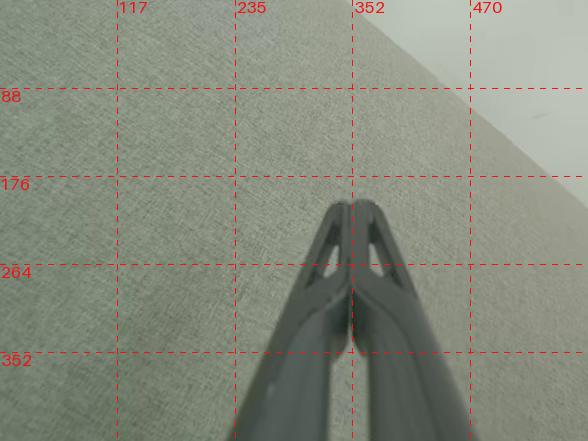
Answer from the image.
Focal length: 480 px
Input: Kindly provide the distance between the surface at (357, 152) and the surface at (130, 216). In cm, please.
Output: Approximately 13.5 centimeters.
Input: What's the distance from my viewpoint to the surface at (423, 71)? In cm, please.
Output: Close to 41.4 centimeters.
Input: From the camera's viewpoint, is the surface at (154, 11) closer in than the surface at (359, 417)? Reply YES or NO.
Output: NO.
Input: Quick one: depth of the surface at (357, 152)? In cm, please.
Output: Depth: 26.8 centimeters.
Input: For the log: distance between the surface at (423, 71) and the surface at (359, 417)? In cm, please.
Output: Estimated: 32.4 centimeters.
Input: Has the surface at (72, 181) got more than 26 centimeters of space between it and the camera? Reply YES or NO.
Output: NO.
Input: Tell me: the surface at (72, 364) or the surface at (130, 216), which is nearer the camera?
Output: The surface at (72, 364).
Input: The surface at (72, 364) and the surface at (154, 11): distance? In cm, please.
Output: The distance is about 17.6 centimeters.
